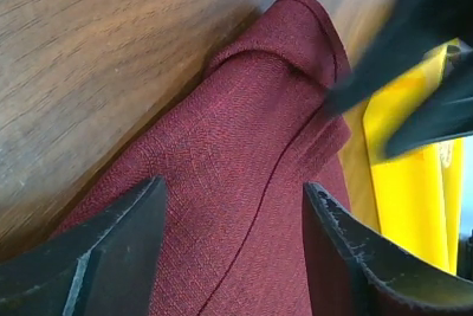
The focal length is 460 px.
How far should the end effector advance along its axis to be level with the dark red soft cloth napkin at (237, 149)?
3.9 centimeters.
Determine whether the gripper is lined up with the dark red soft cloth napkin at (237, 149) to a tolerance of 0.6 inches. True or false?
False.
